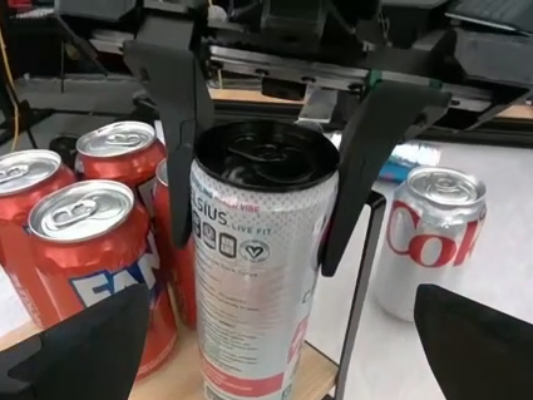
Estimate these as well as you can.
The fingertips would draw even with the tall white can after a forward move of 1.7 inches.
